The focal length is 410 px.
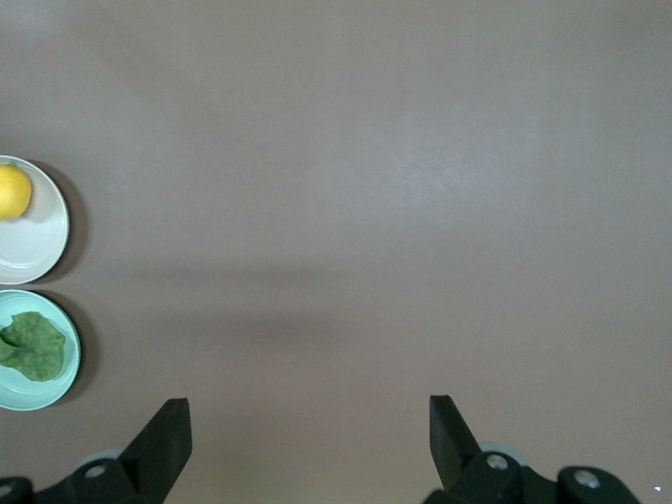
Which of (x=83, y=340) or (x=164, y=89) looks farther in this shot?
(x=83, y=340)

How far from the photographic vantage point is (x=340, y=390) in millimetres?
636

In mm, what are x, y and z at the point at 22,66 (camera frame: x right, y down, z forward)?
(-482, -286, 615)

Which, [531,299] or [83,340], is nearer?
[531,299]

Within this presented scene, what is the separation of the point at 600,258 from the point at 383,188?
335 millimetres

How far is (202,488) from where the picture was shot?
2.185 feet

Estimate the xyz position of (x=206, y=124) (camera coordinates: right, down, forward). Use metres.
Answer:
(-0.199, -0.194, 0.608)

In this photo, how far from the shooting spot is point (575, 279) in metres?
0.599

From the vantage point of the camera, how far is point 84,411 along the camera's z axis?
66.5 cm

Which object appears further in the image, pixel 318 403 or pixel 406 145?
pixel 318 403

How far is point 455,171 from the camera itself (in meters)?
0.594

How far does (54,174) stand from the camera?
0.629 metres

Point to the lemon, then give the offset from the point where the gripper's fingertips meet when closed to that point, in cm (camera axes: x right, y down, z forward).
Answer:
[12,191], offset (-46.7, -15.1, 42.5)

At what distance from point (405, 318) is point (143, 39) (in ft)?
1.889

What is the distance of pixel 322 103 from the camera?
23.45 inches

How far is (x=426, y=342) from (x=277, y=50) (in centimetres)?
48.9

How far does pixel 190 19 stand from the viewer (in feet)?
1.950

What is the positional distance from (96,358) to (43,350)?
0.081 meters
